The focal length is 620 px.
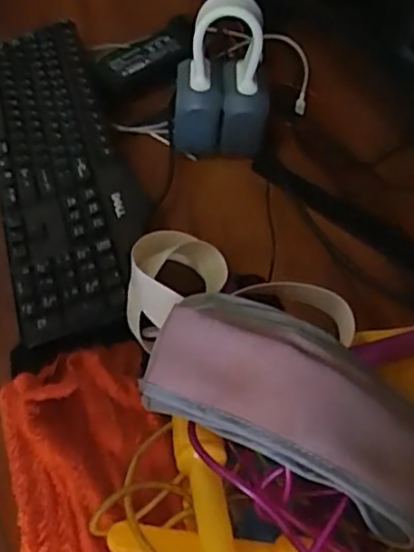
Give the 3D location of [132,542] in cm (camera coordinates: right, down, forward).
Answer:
(-4.6, 16.4, 38.9)

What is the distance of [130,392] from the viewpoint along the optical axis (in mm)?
490

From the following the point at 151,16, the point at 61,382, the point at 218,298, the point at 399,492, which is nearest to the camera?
the point at 399,492

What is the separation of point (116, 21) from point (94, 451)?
0.72m

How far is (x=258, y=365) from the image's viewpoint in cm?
36.2

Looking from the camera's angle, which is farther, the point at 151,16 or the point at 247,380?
the point at 151,16

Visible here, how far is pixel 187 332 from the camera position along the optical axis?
37.8 cm

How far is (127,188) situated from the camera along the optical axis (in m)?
0.62

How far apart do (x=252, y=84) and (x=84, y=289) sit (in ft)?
0.90

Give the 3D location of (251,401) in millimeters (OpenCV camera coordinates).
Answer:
(24, 70, 353)

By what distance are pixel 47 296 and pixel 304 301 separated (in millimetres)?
218

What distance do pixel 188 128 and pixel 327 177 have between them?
0.543 ft

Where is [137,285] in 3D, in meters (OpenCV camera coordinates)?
(-0.053, 0.007, 0.466)

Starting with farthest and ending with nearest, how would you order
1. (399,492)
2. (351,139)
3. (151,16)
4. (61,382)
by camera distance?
(151,16), (351,139), (61,382), (399,492)

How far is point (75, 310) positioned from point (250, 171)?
25.8cm

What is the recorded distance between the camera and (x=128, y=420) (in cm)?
48.2

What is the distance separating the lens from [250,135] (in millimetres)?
650

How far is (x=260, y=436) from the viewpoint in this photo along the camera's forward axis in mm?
343

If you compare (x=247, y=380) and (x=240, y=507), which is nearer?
(x=247, y=380)

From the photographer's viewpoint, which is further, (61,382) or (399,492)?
(61,382)

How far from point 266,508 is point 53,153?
422mm

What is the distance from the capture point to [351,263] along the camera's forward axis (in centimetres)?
61.1

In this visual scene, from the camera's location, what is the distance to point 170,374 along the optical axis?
1.203 ft
